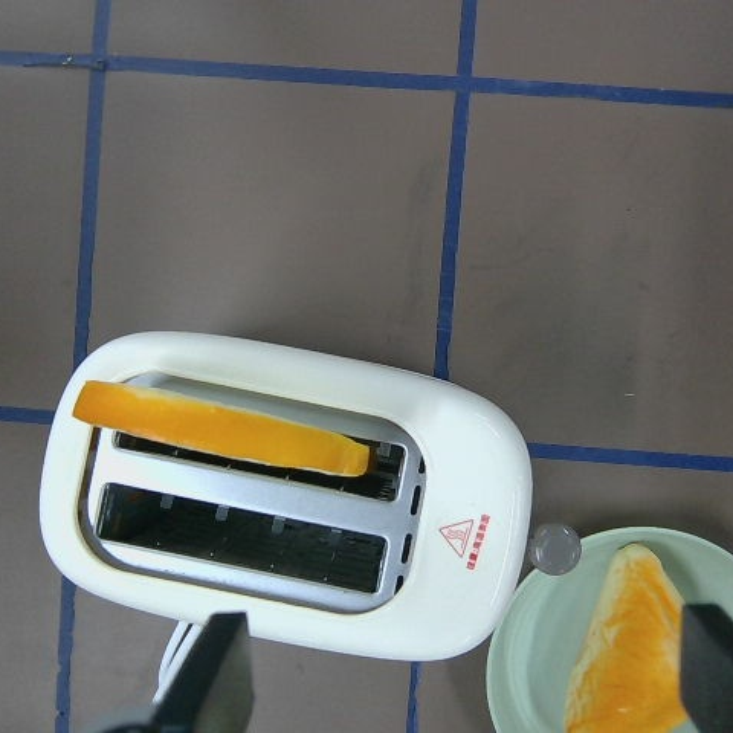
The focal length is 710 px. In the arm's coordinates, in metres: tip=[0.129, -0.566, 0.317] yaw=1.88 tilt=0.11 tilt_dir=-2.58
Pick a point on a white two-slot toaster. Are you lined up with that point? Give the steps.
White two-slot toaster: at (393, 564)
Where the gripper would land: (446, 503)
Offset right in the image ≈ -0.023 m
Offset up in the image ≈ -0.027 m
Image right, in the arm's axes = (cos(yaw), sin(yaw)) = (cos(1.88), sin(1.88)) = (-0.304, 0.953)
Image up, in the arm's axes = (-sin(yaw), cos(yaw)) = (-0.953, -0.304)
Move = offset right × image right + offset up × image up = -0.023 × (-0.304, 0.953) + (-0.027) × (-0.953, -0.304) = (0.033, -0.014) m
Goal = tip + move = (0.129, -0.566) + (0.033, -0.014) = (0.162, -0.580) m
Length of the move = √(0.033² + (-0.014)²) = 0.036 m
Lined up (within 0.02 m)? 0.036 ≥ 0.02, so no
